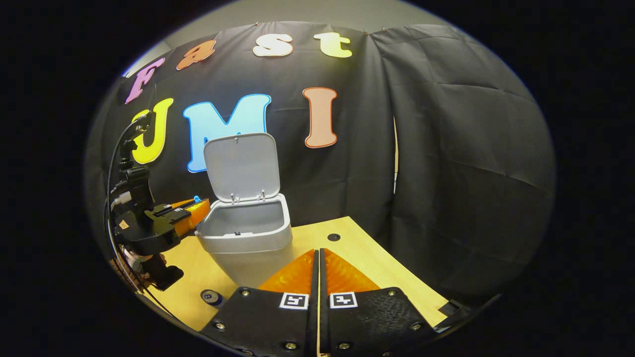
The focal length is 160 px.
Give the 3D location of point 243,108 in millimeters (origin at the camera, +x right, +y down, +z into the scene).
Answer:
(-277, -316, 477)

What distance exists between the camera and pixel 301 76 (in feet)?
1.709

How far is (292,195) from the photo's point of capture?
685 millimetres

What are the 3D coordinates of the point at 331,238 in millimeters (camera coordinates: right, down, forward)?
(54, 264, 636)

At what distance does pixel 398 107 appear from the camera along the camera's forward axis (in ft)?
1.836

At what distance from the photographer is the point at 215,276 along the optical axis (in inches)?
14.07

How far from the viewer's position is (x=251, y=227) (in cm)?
44.9

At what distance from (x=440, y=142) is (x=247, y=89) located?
2.519 ft

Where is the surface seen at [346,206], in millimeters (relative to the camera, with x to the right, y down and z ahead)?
(142, 130, 800)

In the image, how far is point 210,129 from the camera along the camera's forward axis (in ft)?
1.482

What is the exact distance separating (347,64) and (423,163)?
635 mm

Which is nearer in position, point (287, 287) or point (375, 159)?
point (287, 287)

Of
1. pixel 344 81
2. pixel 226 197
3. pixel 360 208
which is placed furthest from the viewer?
pixel 360 208

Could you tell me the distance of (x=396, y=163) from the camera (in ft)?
2.234

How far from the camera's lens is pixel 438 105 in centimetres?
39.2

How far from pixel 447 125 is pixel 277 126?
646 mm

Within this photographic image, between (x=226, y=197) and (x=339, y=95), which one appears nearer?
(x=226, y=197)

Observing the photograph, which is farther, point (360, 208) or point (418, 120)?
point (360, 208)

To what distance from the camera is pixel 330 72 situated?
1.799 ft

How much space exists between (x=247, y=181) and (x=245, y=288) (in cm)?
36.8

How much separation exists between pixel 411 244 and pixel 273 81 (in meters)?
1.037

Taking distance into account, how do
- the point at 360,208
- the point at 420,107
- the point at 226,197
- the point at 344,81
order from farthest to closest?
the point at 360,208 > the point at 344,81 > the point at 420,107 > the point at 226,197

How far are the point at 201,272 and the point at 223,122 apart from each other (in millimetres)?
626
